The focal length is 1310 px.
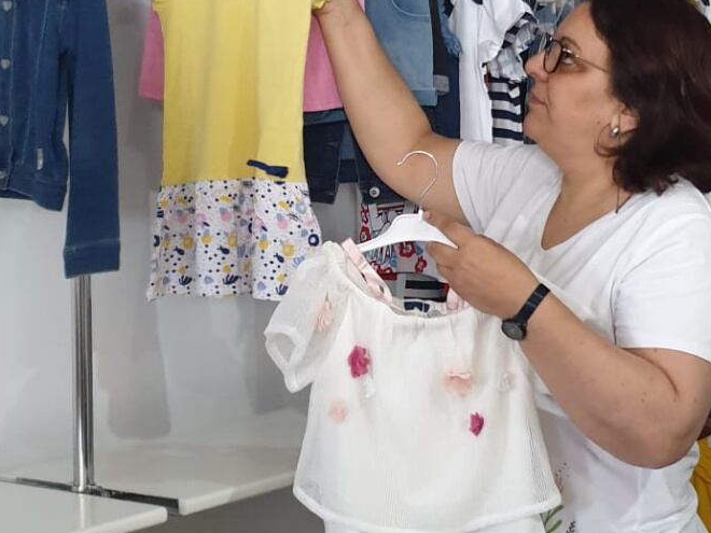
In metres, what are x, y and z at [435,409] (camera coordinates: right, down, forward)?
(0.11, 0.19, 1.73)

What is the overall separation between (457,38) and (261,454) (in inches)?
33.5

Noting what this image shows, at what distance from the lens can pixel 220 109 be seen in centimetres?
211

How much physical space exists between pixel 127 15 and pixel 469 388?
1117 millimetres

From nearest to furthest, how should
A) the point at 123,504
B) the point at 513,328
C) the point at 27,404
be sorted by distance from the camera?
1. the point at 513,328
2. the point at 123,504
3. the point at 27,404

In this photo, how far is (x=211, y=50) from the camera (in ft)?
6.95

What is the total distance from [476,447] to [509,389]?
0.09 meters

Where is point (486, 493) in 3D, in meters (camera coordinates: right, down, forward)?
(0.17, 0.30, 1.72)

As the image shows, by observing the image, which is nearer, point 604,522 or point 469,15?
point 604,522

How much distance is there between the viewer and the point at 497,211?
2038 millimetres

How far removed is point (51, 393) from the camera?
94.9 inches

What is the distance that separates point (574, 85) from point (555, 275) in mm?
265

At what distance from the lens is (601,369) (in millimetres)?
1531

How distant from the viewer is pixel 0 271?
2322 mm

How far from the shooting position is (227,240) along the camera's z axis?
214 centimetres

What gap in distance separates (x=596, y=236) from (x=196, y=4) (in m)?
0.78

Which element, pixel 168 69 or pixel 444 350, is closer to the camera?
pixel 444 350

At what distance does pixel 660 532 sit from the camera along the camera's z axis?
5.81 ft

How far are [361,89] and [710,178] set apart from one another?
65cm

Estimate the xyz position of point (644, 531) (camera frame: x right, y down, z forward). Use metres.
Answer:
(0.39, 0.36, 1.75)

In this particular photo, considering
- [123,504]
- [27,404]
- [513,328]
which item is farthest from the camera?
[27,404]

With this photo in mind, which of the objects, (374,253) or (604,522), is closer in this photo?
(604,522)

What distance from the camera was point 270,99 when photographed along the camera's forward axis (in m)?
2.10
